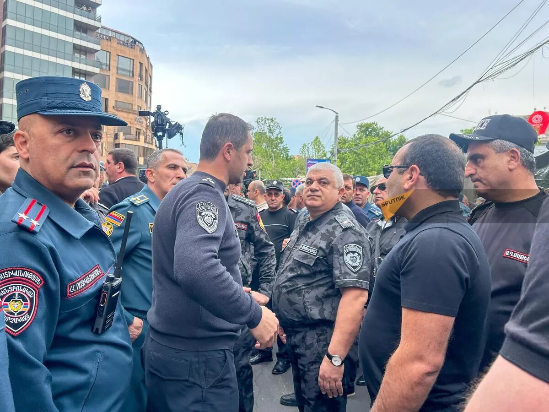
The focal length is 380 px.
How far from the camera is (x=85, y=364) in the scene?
1490 millimetres

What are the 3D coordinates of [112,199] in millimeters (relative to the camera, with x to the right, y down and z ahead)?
(-1986, -76, 4625)

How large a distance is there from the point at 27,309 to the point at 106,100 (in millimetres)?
50976

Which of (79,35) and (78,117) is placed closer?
(78,117)

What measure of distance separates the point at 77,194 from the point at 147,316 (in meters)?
0.87

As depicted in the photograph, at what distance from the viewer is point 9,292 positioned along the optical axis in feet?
3.98

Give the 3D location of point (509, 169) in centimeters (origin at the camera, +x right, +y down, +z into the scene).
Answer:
(152, -24, 244)

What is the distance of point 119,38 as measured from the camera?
167 ft

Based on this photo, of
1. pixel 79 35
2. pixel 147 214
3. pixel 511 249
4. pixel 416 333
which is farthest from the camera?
pixel 79 35

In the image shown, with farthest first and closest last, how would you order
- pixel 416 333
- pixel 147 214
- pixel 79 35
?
1. pixel 79 35
2. pixel 147 214
3. pixel 416 333

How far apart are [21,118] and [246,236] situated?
2559 millimetres

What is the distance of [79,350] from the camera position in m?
1.50

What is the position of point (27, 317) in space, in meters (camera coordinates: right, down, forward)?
(-0.82, 0.37, 1.25)

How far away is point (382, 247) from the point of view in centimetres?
432

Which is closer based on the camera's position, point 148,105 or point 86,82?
point 86,82

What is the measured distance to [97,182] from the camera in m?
4.29

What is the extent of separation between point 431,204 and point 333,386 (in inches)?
60.6

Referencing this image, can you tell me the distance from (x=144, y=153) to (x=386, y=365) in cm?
5203

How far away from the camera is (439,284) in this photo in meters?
1.49

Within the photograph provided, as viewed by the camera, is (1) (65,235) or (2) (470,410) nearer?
(2) (470,410)

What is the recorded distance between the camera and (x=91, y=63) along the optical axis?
4250 cm

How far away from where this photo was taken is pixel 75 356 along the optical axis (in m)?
1.47

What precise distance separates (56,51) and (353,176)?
43.0 meters
